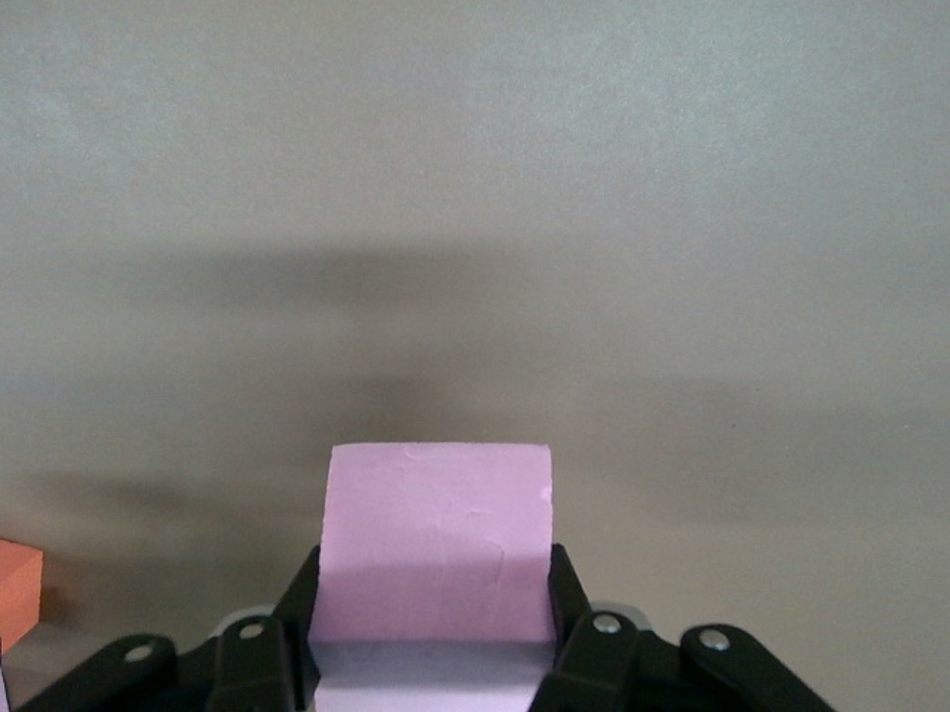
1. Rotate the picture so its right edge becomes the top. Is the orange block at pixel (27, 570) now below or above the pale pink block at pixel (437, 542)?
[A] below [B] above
[A] below
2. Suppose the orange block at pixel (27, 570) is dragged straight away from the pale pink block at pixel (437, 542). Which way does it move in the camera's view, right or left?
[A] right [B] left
[B] left
